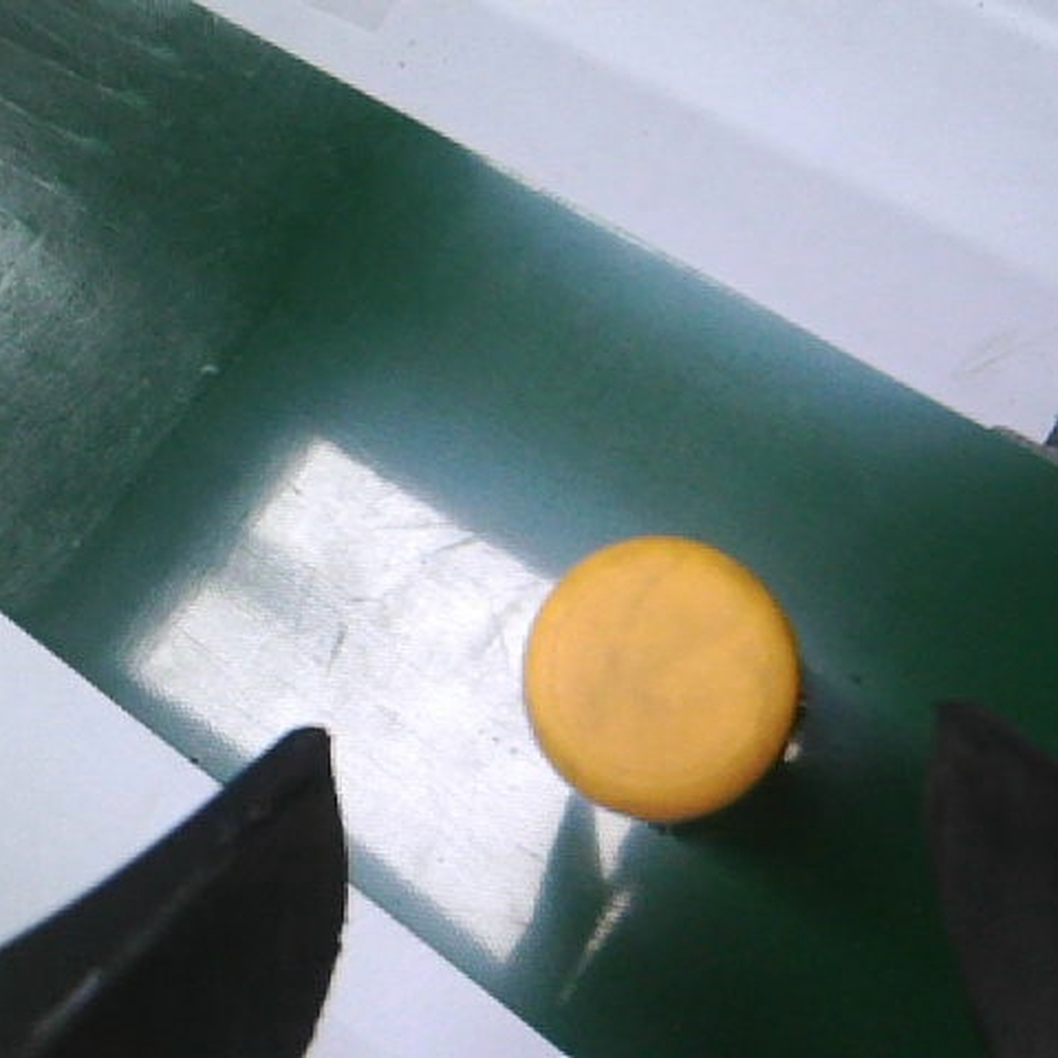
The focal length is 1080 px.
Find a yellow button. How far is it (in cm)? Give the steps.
Position in the image: (662, 677)
Edge pixels: (563, 580), (760, 776)
Size in pixels = √((760 - 563)² + (776 - 580)²) = 278 px
True size ≈ 3.9 cm
Depth = focal length · true size / size in pixels = 1080 · 3.9 / 278 = 15.2 cm
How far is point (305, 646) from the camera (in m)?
0.230
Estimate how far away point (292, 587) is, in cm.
23.3
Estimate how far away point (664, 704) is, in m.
0.148
